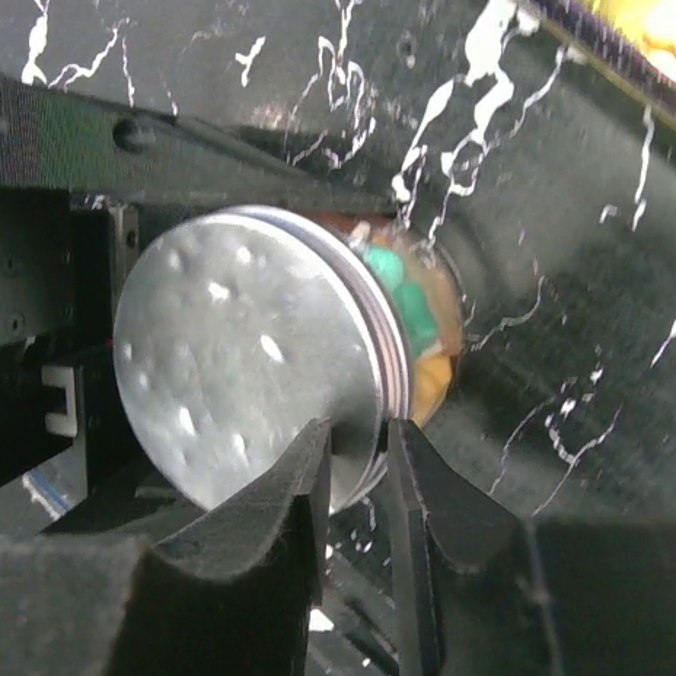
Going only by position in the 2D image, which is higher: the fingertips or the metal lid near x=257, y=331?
The metal lid near x=257, y=331.
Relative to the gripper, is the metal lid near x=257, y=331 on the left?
Yes.
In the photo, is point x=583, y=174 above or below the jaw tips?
Above.
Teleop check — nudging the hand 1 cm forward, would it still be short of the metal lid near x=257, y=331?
Yes.
